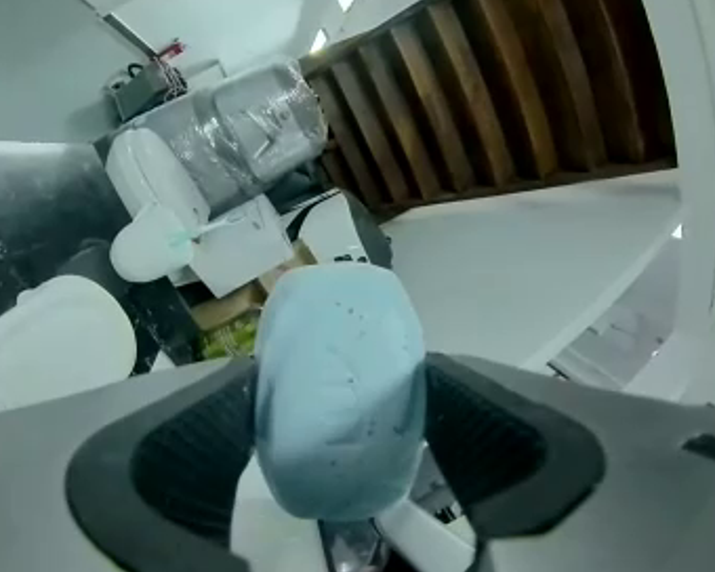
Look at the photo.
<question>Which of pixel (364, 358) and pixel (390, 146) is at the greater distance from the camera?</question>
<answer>pixel (390, 146)</answer>
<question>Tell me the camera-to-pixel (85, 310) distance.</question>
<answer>approximately 0.17 meters</answer>
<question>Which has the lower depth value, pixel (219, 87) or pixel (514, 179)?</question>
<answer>pixel (219, 87)</answer>
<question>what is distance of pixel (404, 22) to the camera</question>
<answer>approximately 1.43 meters</answer>
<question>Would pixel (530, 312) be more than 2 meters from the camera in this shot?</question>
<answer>no</answer>
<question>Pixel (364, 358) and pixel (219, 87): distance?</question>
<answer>approximately 1.48 meters</answer>
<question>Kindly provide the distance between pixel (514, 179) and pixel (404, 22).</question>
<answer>approximately 1.19 meters</answer>
